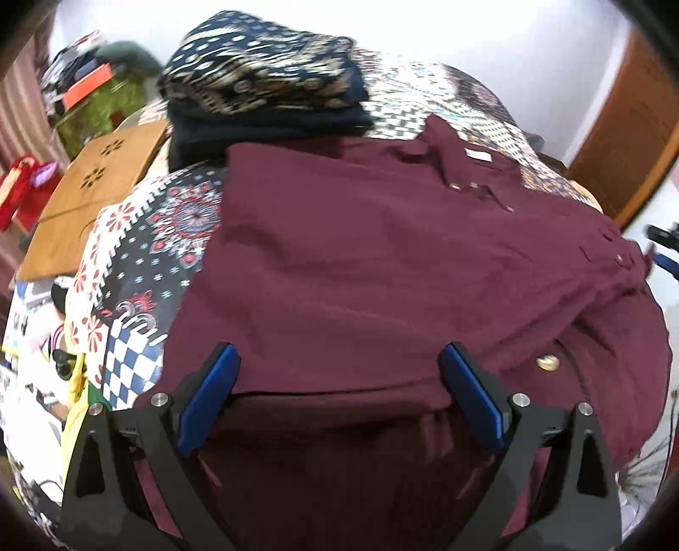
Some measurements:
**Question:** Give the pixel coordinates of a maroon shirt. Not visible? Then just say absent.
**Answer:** (382, 263)

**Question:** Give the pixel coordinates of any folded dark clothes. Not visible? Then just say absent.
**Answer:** (263, 89)

